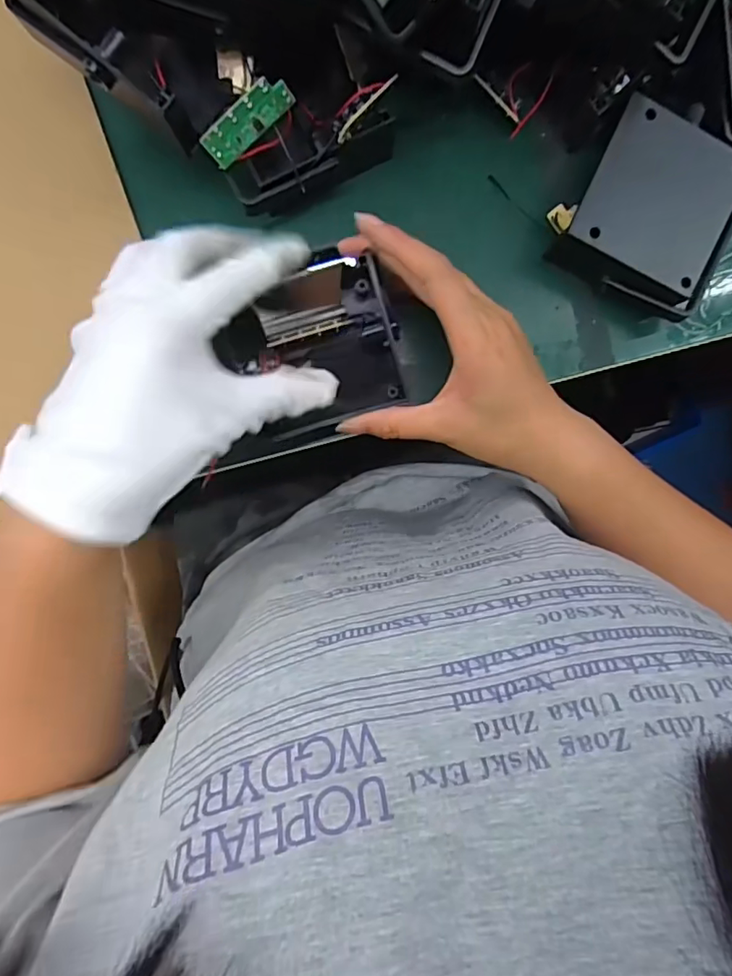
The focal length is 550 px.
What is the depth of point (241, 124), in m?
0.26
